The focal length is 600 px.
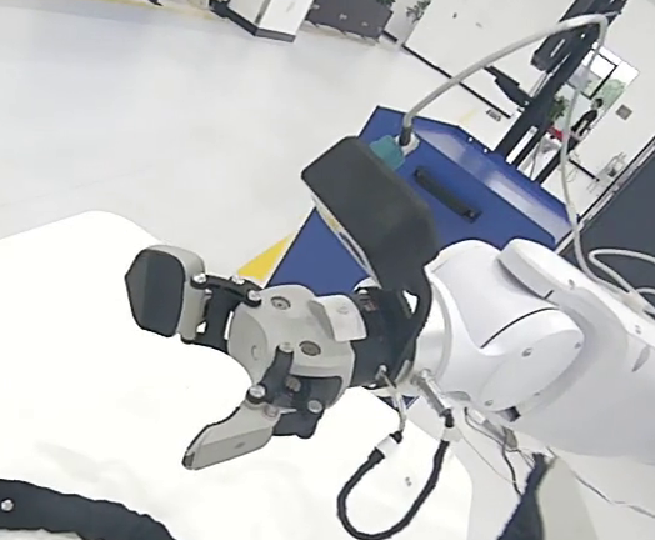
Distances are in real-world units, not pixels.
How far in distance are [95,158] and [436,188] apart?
168.6 cm

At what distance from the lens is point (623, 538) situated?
7.601ft

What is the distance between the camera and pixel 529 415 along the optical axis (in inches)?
15.97

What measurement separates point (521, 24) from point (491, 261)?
20.609ft

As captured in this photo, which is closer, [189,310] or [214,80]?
[189,310]

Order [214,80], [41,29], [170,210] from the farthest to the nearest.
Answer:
[214,80] → [41,29] → [170,210]

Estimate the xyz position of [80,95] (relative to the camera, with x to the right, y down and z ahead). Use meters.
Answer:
(-1.119, -0.799, 2.825)

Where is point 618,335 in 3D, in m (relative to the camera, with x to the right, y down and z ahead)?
(0.172, 0.040, 0.385)

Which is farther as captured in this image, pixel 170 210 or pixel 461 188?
pixel 170 210

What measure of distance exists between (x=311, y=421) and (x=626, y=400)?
202 mm

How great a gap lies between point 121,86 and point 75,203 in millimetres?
1379

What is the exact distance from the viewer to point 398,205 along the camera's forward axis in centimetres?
27.4

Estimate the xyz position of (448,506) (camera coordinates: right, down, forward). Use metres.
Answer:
(0.140, 0.261, 0.660)

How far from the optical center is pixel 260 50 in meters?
5.696

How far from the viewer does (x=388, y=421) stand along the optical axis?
0.734m

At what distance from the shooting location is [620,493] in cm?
264.3

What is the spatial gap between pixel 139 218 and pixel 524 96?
1635mm

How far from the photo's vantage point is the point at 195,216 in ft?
8.139

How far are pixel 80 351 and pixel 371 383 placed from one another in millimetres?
309

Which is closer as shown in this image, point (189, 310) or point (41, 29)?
point (189, 310)

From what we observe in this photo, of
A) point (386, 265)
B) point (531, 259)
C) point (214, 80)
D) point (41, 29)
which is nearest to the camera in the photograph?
point (386, 265)

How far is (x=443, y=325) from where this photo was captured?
371 millimetres

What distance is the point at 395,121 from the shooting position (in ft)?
3.985
